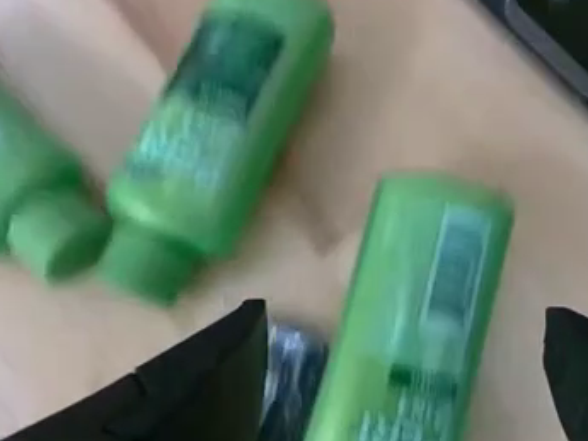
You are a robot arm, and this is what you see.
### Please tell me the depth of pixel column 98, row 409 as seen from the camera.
about 2.7 inches

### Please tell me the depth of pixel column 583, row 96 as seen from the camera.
about 8.2 inches

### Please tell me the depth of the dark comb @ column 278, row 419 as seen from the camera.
about 6.8 inches

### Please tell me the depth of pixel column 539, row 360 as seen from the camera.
about 6.8 inches

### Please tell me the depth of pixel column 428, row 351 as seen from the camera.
about 5.7 inches

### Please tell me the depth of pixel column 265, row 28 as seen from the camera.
about 8.0 inches

